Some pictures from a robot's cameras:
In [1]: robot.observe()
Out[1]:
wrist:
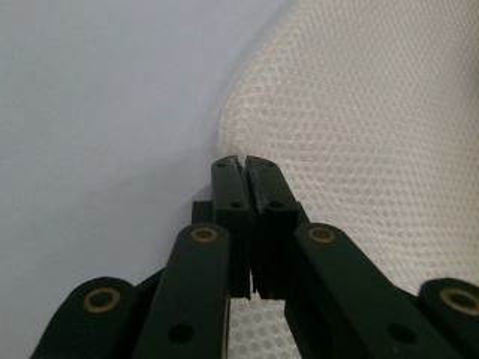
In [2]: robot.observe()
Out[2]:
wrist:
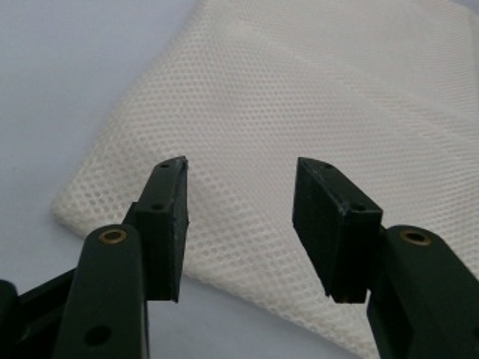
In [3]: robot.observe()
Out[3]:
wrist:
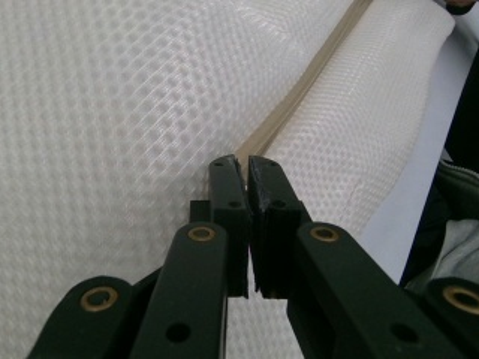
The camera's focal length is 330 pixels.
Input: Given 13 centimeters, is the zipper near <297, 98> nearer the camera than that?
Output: No.
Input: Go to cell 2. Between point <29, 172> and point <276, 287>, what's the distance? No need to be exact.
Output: Somewhere around 14 centimeters.
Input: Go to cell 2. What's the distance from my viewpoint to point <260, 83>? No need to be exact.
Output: It's 23 centimeters away.
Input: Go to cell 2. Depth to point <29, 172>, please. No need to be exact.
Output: Depth: 15 centimeters.
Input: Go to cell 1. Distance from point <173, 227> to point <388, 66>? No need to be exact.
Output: Roughly 14 centimeters in a straight line.
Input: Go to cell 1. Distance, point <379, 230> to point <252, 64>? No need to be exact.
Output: It comes to 9 centimeters.
